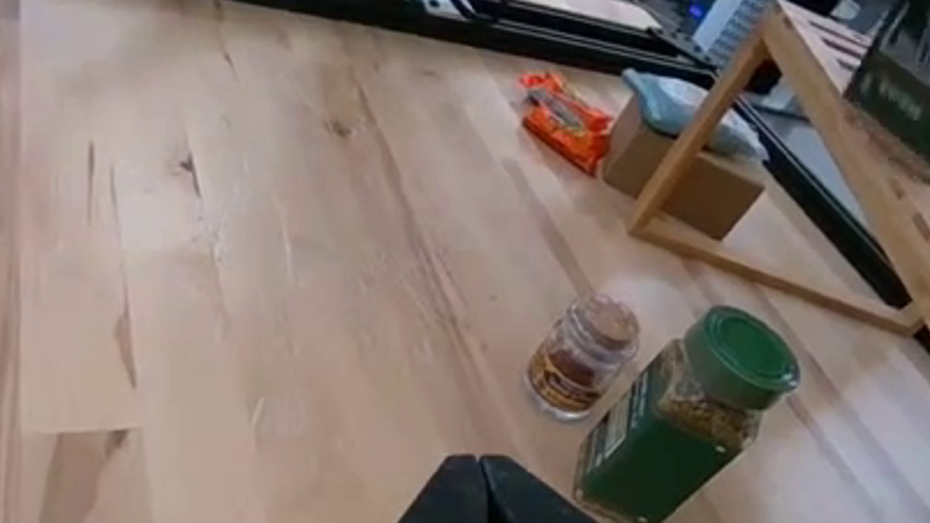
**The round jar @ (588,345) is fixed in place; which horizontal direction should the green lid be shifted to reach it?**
left

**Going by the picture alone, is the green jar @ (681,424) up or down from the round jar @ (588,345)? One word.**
down

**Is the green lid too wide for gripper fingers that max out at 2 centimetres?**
Yes

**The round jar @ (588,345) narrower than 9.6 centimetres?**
Yes

